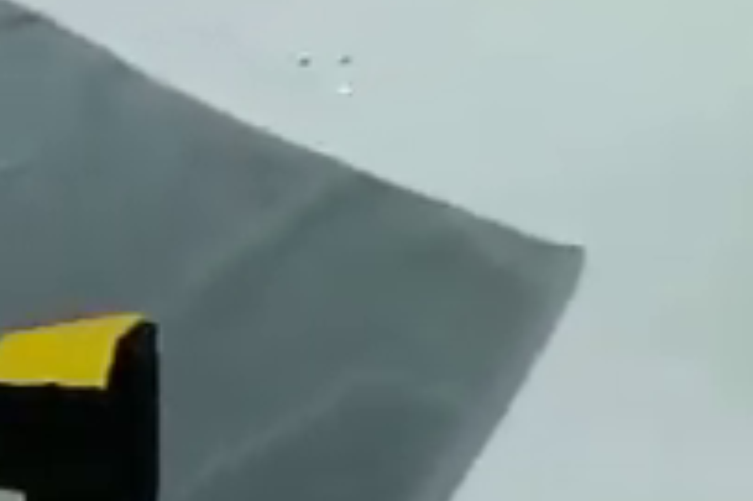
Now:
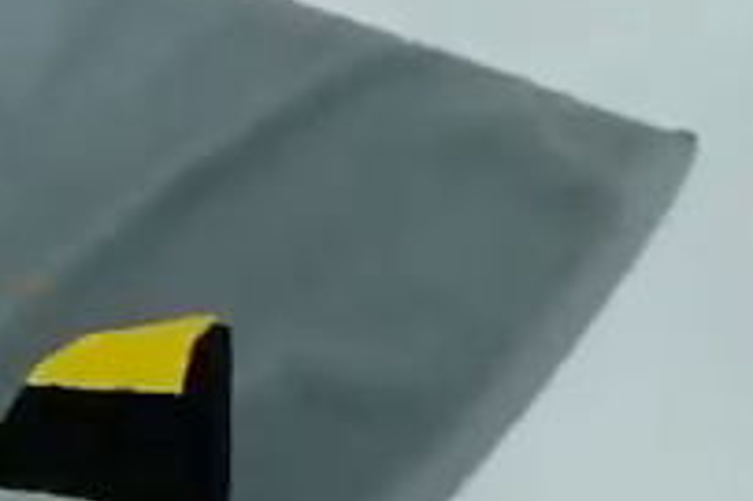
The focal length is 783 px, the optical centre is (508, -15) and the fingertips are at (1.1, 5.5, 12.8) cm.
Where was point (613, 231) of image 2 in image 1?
[525, 329]
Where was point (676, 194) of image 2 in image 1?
[570, 299]
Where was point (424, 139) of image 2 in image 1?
[386, 250]
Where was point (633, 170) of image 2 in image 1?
[537, 278]
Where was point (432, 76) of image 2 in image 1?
[380, 200]
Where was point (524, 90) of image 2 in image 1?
[451, 213]
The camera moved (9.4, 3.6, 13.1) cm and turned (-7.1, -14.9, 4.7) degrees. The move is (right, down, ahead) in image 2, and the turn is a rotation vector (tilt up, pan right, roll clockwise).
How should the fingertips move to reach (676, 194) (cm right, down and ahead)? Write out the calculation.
Same point in image 1: (570, 299)
Lens distortion: noticeable, but triangulation still works here
Without the rotation = (570, 299) rotated by (7.1, 14.9, -4.7) degrees = (800, 191)
Disparity in x = 800 - 676 = 124 px
Pixels from centre = 800 - 508 = 292 px
Depth = (focal length * move right - pixels from centre * move ahead) / disparity = (783 * 9.4 - 292 * 13.1) / 124 = (7360.2 - 3825.2) / 124 = 3535 / 124 = 28.5 cm
Right of the camera ~ 6.4 cm
Down from the camera ~ 7.9 cm
From the fingertips = (right, down, depth) - fingertips = (6.4, 7.9, 28.5) - (1.1, 5.5, 12.8) = (5.3, 2.4, 15.7) cm
If I closed now, would that point be between the fingertips? no
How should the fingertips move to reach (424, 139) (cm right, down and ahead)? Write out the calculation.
Same point in image 1: (386, 250)
Lens distortion: small
Without the rotation = (386, 250) rotated by (7.1, 14.9, -4.7) degrees = (609, 145)
Disparity in x = 609 - 424 = 185 px
Pixels from centre = 609 - 508 = 101 px
Depth = (focal length * move right - pixels from centre * move ahead) / disparity = (783 * 9.4 - 101 * 13.1) / 185 = (7360.2 - 1323.1) / 185 = 6037.1 / 185 = 32.6 cm
Right of the camera = (x - centre x) * depth / focal length = (424 - 508) * 32.6 / 783 = -3.5 cm
Down from the camera = (y - centre y) * depth / focal length = (139 - (-15)) * 32.6 / 783 = 6.4 cm
From the fingertips = (right, down, depth) - fingertips = (-3.5, 6.4, 32.6) - (1.1, 5.5, 12.8) = (-4.6, 0.9, 19.8) cm
If I closed now, would that point be between the fingertips? no
